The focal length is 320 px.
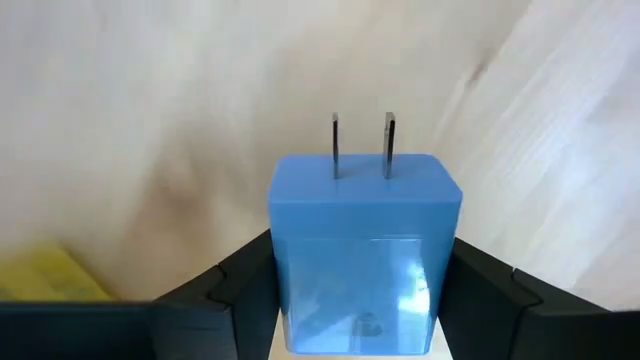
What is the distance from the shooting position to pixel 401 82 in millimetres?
122

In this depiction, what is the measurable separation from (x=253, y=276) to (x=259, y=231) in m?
0.065

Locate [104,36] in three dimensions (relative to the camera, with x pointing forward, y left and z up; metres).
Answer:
(0.110, 0.075, 0.050)

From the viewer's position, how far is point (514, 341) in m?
0.061

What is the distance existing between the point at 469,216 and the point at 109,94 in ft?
0.492

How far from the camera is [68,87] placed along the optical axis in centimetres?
11.3

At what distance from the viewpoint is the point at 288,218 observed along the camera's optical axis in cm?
7.6

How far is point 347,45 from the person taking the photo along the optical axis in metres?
0.117

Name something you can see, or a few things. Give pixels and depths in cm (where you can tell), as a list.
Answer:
- prongs (389,147)
- blue plug block (362,251): 7.9 cm

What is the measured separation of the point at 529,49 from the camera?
0.122 metres

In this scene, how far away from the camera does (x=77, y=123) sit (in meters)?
0.117

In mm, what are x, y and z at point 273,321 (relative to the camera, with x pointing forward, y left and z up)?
(88, 14, -38)

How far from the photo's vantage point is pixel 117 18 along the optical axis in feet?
0.356

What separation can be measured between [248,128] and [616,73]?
14.7cm

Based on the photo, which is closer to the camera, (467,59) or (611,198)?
(467,59)

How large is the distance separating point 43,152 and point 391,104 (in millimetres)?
131

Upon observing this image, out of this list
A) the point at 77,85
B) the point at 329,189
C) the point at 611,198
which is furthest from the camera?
the point at 611,198

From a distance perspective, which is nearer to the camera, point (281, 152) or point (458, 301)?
point (458, 301)
